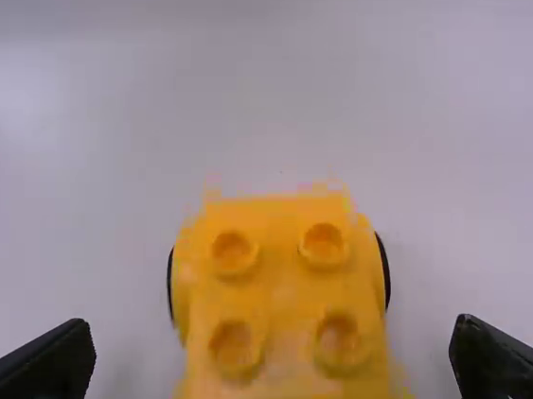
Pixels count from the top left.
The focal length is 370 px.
How far is the fingertip position from the studded car at column 280, row 302? A rough figure will do. Don't use digits.
Answer: Thirty millimetres
